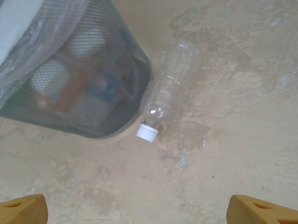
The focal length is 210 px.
**Question:** How far is the white cap seen at column 147, row 133 from where the fingertips are?
**Answer:** Distance from the fingertips to the white cap seen at column 147, row 133: 23.4 cm.

